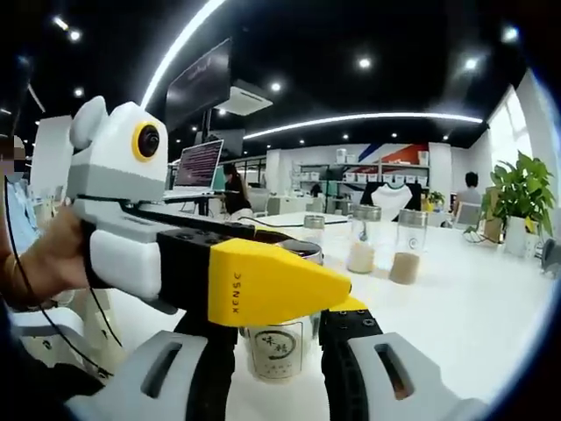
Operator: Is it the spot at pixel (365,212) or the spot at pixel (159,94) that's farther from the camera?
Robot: spot at pixel (159,94)
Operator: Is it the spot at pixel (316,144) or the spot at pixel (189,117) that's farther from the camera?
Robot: spot at pixel (316,144)
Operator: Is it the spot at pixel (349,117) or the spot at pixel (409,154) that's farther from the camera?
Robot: spot at pixel (409,154)
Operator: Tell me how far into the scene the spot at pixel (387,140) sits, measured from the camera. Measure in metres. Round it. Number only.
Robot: 4.4
